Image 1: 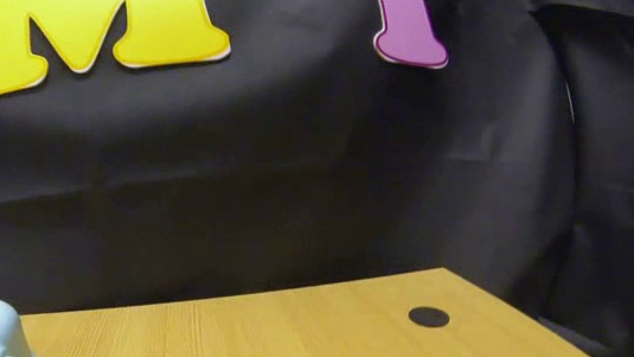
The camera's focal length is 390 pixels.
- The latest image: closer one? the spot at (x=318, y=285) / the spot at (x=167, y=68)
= spot at (x=167, y=68)
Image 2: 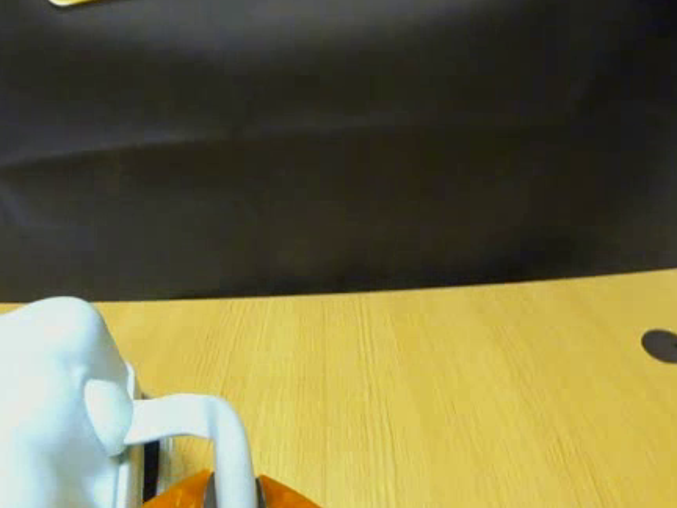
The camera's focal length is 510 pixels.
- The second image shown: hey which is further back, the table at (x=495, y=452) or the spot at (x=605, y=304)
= spot at (x=605, y=304)
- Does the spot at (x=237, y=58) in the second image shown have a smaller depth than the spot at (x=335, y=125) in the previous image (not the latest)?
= Yes
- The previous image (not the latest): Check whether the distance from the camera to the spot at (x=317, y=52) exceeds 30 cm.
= Yes
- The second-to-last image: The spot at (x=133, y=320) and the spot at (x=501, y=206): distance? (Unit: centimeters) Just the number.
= 62.6
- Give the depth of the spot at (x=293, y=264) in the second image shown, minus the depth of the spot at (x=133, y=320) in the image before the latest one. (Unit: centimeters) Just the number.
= 10.8
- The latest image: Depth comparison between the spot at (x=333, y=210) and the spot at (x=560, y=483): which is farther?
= spot at (x=333, y=210)
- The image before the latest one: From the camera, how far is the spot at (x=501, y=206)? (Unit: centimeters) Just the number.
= 63.0
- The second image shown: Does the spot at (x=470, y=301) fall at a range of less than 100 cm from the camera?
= Yes
